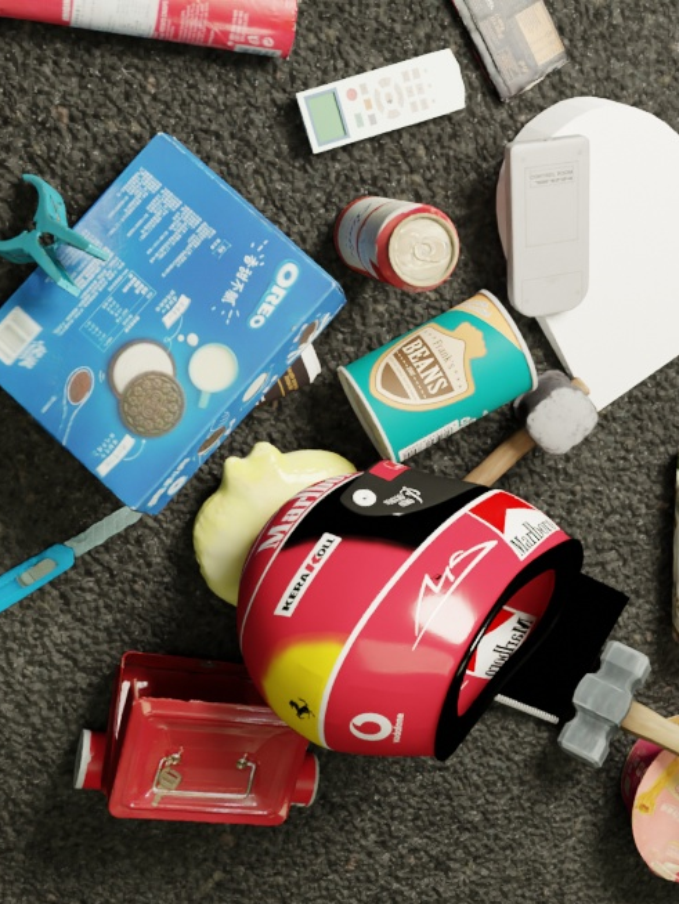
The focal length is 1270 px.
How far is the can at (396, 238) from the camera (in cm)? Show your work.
Opposite edges: (334, 244), (459, 244)
Real size across the view ≈ 10.2 cm
Apparent size = 459 - 334 = 125 px
Depth = focal length · real size / apparent size = 1270 · 10.2 / 125 = 103.6 cm
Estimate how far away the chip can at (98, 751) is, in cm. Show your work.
Opposite edges: (77, 759), (317, 777)
Real size across the view ≈ 22.1 cm
Apparent size = √((317 - 77)² + (777 - 759)²) = 241 px
Depth = focal length · real size / apparent size = 1270 · 22.1 / 241 = 116.5 cm
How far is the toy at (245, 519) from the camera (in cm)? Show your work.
Opposite edges: (337, 453), (212, 592)
Real size across the view ≈ 16.5 cm
Apparent size = √((337 - 212)² + (592 - 453)²) = 187 px
Depth = focal length · real size / apparent size = 1270 · 16.5 / 187 = 112.1 cm
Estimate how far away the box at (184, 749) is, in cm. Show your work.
Opposite edges: (81, 763), (318, 763)
Real size across the view ≈ 20.7 cm
Apparent size = 318 - 81 = 237 px
Depth = focal length · real size / apparent size = 1270 · 20.7 / 237 = 110.9 cm
